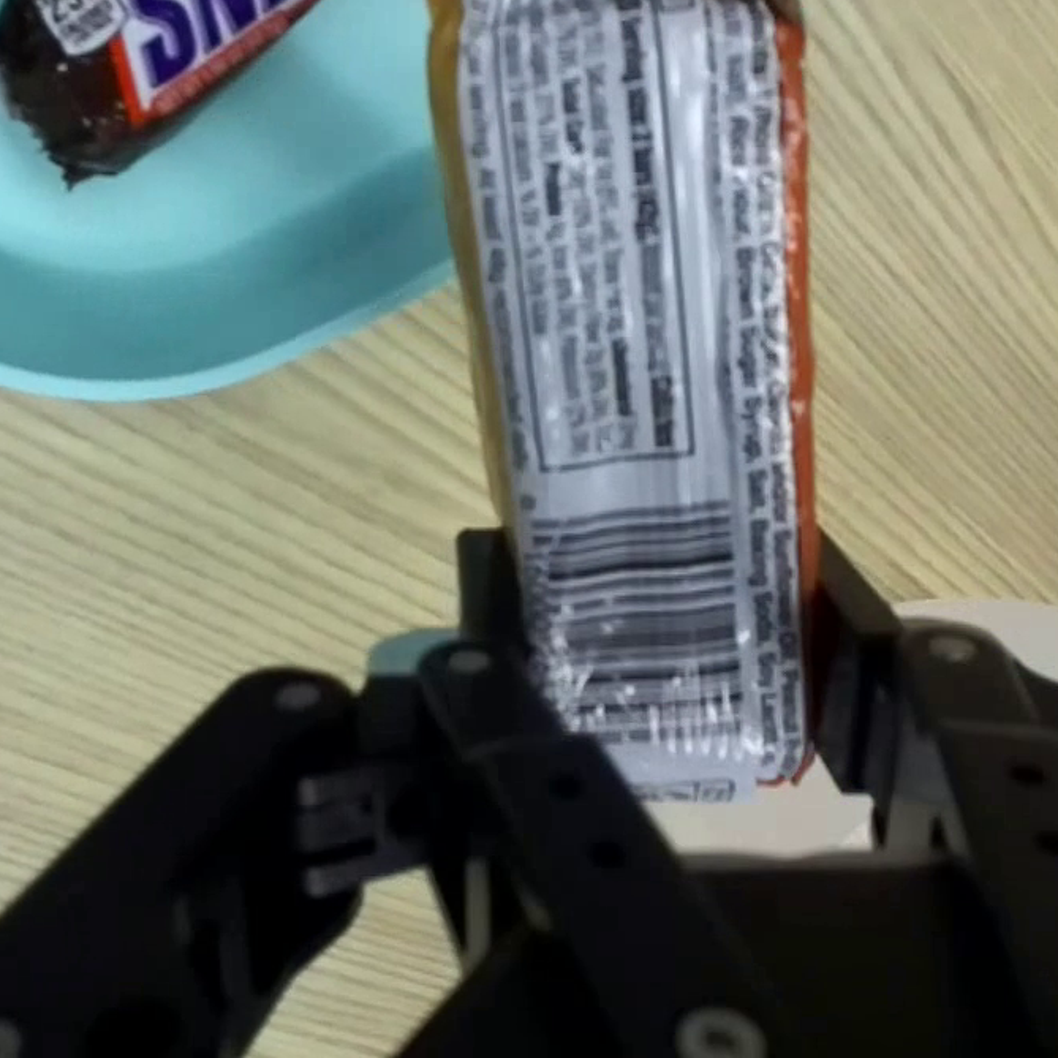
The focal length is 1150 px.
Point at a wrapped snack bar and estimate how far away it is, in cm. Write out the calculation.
Position in the image: (642, 298)
Endpoints: (474, 364), (811, 350)
Size in pixels = √((811 - 474)² + (364 - 350)²) = 337 px
Real size ≈ 4.0 cm
Distance = focal length × real size / size in pixels = 1150 × 4.0 / 337 = 13.6 cm
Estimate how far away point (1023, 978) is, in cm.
7.3
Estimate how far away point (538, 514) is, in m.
0.14
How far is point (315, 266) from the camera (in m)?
0.22
